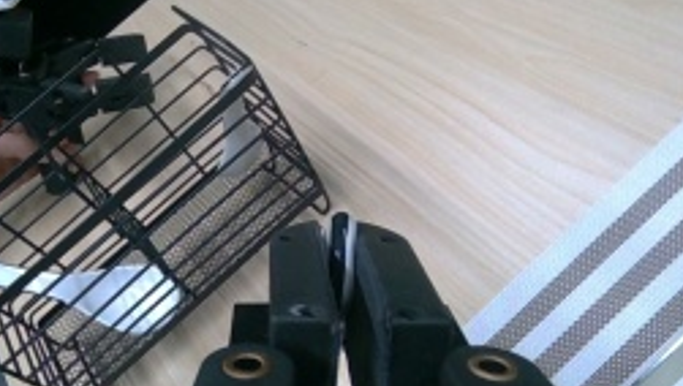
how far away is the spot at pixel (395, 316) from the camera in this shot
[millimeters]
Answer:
About 75 mm
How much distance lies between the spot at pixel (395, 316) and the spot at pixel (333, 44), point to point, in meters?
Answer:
About 0.433 m
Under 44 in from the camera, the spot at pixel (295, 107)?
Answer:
Yes
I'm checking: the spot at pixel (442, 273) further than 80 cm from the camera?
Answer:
No
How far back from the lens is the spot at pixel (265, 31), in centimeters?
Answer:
About 52.6 cm
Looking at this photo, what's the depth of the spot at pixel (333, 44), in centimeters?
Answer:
About 48.6 cm
